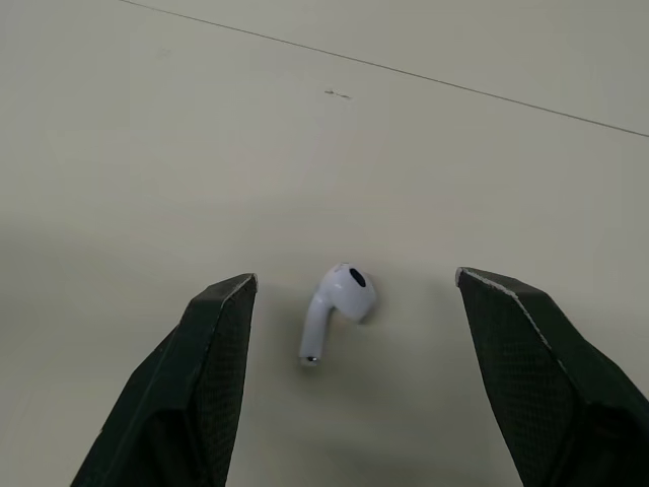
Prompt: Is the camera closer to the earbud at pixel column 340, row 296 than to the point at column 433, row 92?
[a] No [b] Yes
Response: [b]

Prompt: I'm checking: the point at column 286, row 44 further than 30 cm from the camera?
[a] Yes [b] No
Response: [b]

